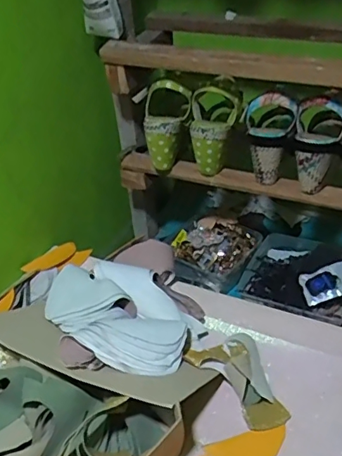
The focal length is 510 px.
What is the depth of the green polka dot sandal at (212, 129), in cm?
83.0
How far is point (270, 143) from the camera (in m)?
0.75
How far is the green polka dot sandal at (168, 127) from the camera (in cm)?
84.4
